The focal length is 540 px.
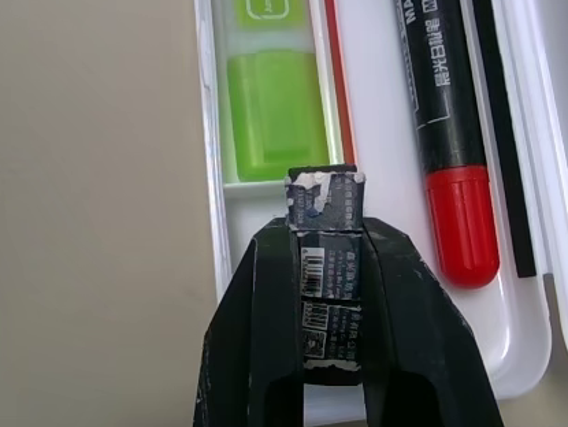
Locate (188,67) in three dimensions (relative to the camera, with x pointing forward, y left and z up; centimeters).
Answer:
(15.5, 2.8, 4.2)

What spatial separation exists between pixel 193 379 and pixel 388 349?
0.074m

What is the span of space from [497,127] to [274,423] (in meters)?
0.111

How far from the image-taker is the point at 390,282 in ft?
0.302

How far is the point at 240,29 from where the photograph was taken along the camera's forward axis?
0.481 ft

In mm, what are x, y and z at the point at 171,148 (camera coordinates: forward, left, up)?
(150, 31, 18)

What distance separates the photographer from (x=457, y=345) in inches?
3.18

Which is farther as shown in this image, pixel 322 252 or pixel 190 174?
pixel 190 174

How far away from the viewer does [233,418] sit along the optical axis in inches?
2.87

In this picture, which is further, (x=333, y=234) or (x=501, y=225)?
(x=501, y=225)

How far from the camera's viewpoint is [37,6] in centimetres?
15.3

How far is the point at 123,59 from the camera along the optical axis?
153 mm

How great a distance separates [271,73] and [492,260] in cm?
7.6

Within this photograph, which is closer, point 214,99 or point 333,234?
point 333,234

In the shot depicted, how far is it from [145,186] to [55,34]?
0.171 feet

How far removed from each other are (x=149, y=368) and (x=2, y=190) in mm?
62

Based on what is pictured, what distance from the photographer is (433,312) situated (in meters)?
0.086

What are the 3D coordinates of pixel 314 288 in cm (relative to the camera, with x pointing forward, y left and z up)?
(10.9, -0.6, -1.5)

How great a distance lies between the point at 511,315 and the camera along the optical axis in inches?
5.66

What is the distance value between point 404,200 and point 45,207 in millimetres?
97

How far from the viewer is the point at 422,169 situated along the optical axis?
5.91 inches
